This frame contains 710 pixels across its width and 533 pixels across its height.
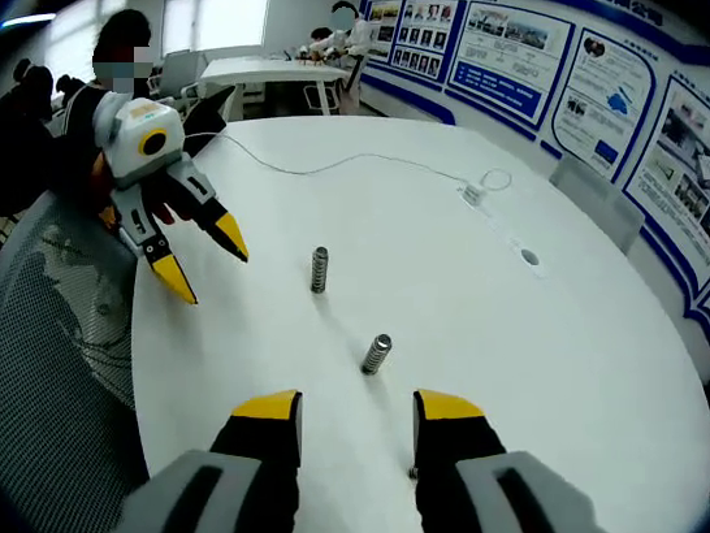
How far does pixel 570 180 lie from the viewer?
2.456 ft

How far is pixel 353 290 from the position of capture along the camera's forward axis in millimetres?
314

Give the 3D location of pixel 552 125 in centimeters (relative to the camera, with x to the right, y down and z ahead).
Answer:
(151.2, -108.5, 149.9)

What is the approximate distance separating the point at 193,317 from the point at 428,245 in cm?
32.6

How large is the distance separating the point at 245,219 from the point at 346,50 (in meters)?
2.409

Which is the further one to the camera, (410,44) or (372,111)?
(372,111)

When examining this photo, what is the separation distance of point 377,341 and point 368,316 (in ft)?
0.275

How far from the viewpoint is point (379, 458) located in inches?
7.47

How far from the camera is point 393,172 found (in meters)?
0.546

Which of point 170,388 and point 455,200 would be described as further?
point 455,200

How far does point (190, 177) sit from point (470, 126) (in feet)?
8.965

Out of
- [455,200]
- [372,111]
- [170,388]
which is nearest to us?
[170,388]

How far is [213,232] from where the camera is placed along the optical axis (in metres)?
0.234

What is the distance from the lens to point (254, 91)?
3367 mm

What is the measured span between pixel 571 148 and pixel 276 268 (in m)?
2.202

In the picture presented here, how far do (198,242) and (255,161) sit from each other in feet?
0.810

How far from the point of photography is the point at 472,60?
190.2 centimetres

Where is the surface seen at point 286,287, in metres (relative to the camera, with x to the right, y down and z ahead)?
(-0.076, 0.024, 0.301)

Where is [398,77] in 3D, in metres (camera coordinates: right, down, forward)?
(0.557, -2.456, 2.922)

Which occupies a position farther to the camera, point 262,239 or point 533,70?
point 533,70

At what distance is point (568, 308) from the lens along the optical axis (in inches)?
13.92

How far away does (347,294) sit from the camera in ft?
1.010

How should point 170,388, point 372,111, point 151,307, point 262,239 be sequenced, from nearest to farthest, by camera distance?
point 170,388 < point 151,307 < point 262,239 < point 372,111
